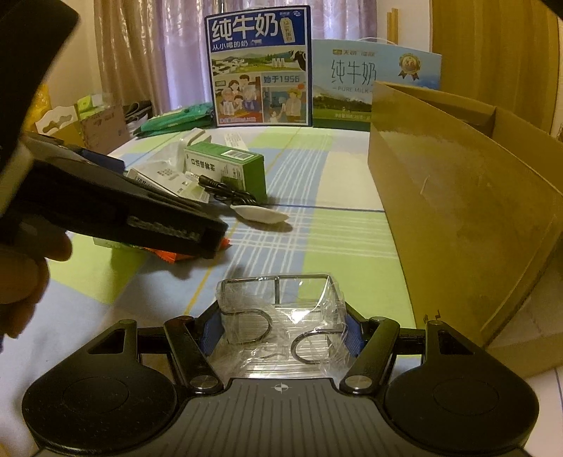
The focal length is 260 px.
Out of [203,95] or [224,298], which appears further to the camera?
[203,95]

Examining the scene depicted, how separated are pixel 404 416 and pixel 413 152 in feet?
0.578

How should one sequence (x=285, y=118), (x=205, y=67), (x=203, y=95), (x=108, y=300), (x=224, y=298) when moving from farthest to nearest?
(x=203, y=95) > (x=205, y=67) > (x=285, y=118) > (x=108, y=300) > (x=224, y=298)

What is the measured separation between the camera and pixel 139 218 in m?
0.093

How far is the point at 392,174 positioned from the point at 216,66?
46.9cm

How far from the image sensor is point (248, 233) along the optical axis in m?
0.253

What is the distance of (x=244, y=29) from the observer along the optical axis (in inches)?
15.97

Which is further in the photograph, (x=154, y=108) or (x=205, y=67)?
(x=154, y=108)

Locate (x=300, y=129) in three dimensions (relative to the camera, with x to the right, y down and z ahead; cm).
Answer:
(3.9, -24.0, 51.9)

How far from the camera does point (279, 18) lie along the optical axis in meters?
0.383

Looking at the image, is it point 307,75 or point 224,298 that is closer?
point 224,298

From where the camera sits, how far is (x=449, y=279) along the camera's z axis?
116 millimetres

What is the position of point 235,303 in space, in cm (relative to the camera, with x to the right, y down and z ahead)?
(-2.3, 3.0, 12.9)

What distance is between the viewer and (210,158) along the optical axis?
0.278 meters

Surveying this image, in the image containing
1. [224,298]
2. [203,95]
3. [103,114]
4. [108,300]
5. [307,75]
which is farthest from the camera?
[203,95]

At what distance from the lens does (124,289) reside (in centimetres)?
19.6

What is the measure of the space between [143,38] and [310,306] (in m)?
1.853

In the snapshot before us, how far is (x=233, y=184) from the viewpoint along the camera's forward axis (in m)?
0.272

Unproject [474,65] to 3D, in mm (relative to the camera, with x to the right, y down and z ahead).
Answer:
(509, -469, 430)

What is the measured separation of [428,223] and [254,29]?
0.518m

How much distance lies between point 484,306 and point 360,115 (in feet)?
1.673

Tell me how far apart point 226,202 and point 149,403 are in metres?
0.246

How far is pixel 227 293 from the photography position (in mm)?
133
